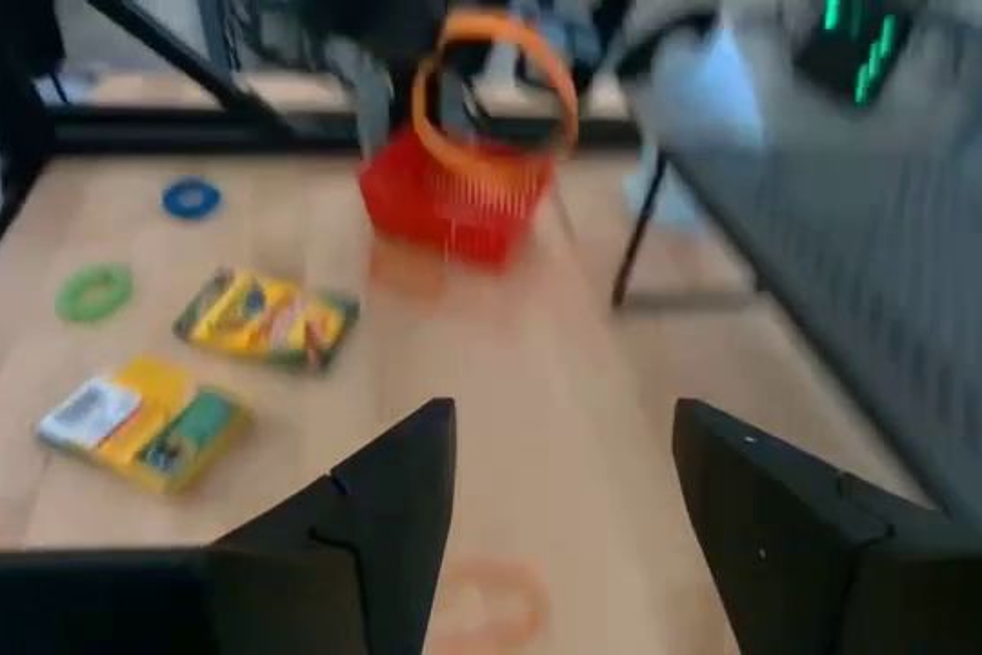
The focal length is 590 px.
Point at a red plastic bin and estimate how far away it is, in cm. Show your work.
Location: (460, 215)
Opposite edges: (361, 174), (532, 218)
Size in pixels = sqrt((532 - 361)**2 + (218 - 174)**2) = 177 px
True size ~ 15.4 cm
Depth = focal length * true size / size in pixels = 590 * 15.4 / 177 = 51.3 cm
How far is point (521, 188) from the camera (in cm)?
56.1
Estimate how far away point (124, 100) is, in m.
0.618
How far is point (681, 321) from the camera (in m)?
0.508
